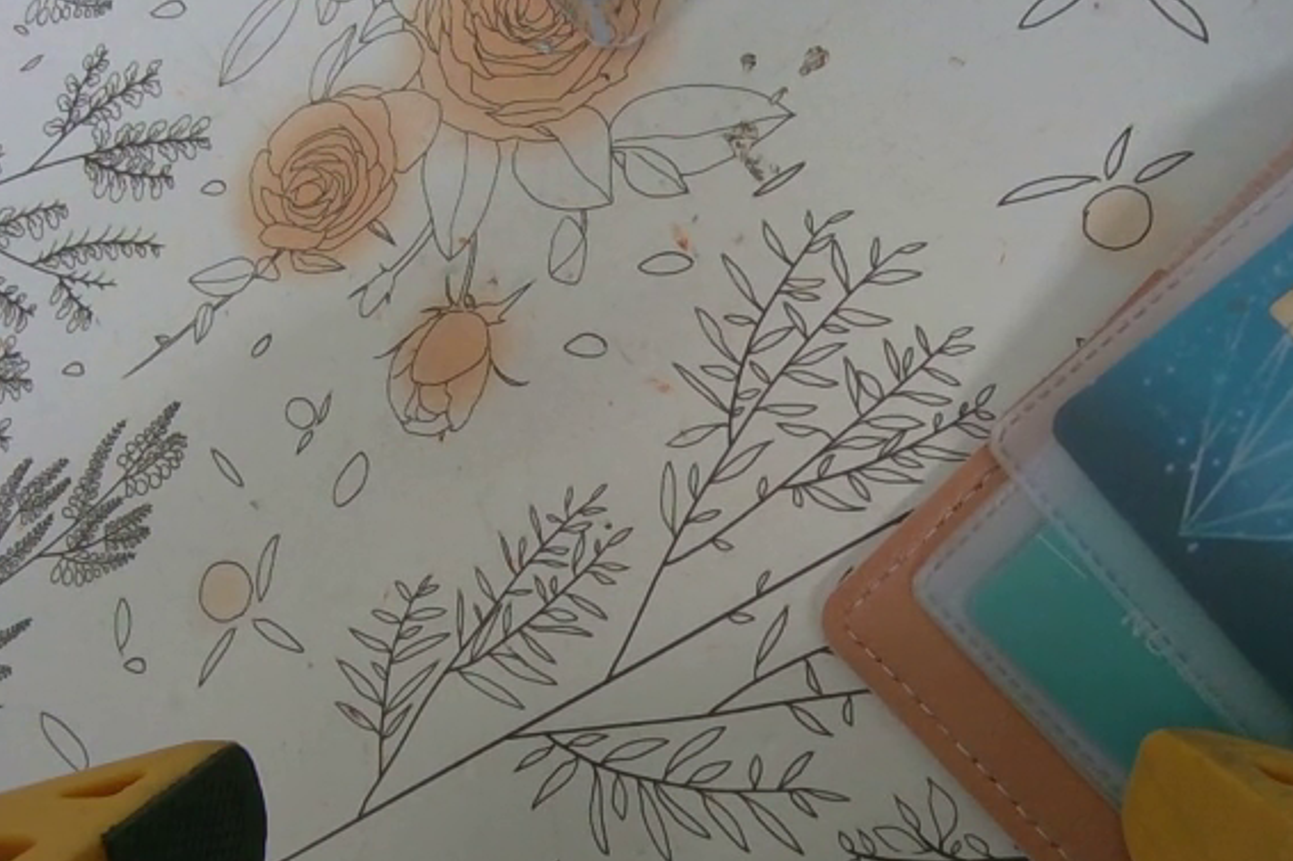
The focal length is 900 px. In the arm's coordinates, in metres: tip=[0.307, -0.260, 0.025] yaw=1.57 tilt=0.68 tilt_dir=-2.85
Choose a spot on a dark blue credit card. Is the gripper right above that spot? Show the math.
Dark blue credit card: pixel (1280, 428)
Where the gripper would land: (727, 759)
Gap right in the picture ≈ 0.061 m
Gap up in the picture ≈ 0.034 m
Picture right, in the arm's axes = (cos(yaw), sin(yaw)) = (cos(1.57), sin(1.57)) = (0.001, 1.000)
Picture up, in the arm's axes = (-sin(yaw), cos(yaw)) = (-1.000, 0.001)
Move = gap right × picture right + gap up × picture up = 0.061 × (0.001, 1.000) + 0.034 × (-1.000, 0.001) = (-0.034, 0.061) m
Target = tip + move = (0.307, -0.260) + (-0.034, 0.061) = (0.273, -0.199) m
Distance to move = √((-0.034)² + 0.061²) = 0.070 m
Lined up (within 0.02 m)? 0.070 ≥ 0.02, so no
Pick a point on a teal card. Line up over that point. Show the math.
Teal card: pixel (1051, 610)
Where the gripper would land: (727, 759)
Gap right in the picture ≈ 0.039 m
Gap up in the picture ≈ 0.017 m
Picture right, in the arm's axes = (cos(yaw), sin(yaw)) = (cos(1.57), sin(1.57)) = (0.001, 1.000)
Picture up, in the arm's axes = (-sin(yaw), cos(yaw)) = (-1.000, 0.001)
Move = gap right × picture right + gap up × picture up = 0.039 × (0.001, 1.000) + 0.017 × (-1.000, 0.001) = (-0.017, 0.039) m
Target = tip + move = (0.307, -0.260) + (-0.017, 0.039) = (0.290, -0.221) m
Distance to move = √((-0.017)² + 0.039²) = 0.043 m
Already lined up (within 0.02 m)? 0.043 ≥ 0.02, so no
